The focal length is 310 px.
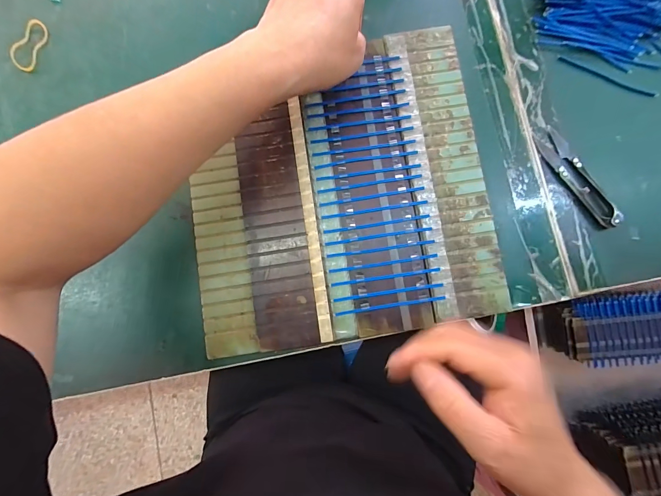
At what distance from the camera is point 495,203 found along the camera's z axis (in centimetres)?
28.0

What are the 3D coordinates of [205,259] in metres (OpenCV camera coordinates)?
(-0.110, 0.011, 0.276)

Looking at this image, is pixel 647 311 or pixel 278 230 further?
pixel 647 311

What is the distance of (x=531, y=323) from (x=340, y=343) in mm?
384

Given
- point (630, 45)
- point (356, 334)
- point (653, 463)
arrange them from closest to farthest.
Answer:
point (356, 334) < point (630, 45) < point (653, 463)

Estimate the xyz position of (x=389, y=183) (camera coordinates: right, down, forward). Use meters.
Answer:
(0.053, -0.058, 0.281)

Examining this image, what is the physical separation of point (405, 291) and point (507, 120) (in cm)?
18.6

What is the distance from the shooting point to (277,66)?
7.73 inches

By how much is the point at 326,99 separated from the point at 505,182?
0.181m

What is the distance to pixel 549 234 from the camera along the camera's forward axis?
278mm

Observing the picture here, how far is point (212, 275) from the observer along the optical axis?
0.899 feet

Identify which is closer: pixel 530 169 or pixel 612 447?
pixel 530 169

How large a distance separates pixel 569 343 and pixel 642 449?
15.5 centimetres

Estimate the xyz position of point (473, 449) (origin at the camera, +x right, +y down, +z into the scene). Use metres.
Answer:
(0.077, 0.109, 0.168)

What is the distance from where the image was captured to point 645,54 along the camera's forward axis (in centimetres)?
29.5

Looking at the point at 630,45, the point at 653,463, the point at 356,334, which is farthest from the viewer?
the point at 653,463

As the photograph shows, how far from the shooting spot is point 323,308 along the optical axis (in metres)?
0.263

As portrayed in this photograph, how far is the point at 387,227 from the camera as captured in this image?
0.907ft

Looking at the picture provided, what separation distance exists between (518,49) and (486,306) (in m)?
0.248

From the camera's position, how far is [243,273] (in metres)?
0.273

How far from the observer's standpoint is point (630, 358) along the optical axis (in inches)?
18.49

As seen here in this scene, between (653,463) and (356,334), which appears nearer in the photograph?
(356,334)

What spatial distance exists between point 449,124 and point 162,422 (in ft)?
3.651
